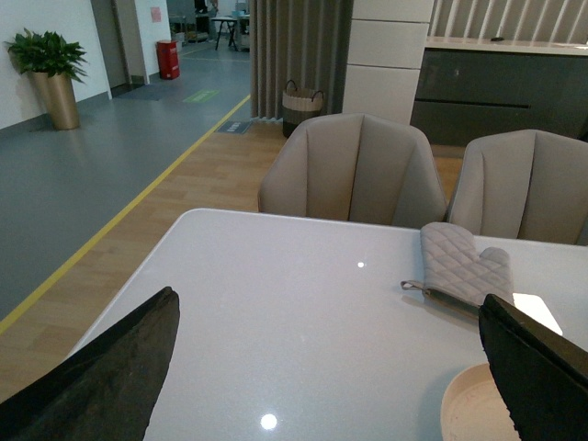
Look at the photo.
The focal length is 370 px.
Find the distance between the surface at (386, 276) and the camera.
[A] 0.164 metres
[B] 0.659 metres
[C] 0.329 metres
B
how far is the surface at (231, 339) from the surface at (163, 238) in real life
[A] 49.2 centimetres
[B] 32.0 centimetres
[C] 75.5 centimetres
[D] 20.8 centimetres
B
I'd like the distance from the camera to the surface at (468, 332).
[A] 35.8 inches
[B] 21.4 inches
B
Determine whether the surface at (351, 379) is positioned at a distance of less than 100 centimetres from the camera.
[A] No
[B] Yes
B
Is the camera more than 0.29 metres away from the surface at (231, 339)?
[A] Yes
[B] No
A
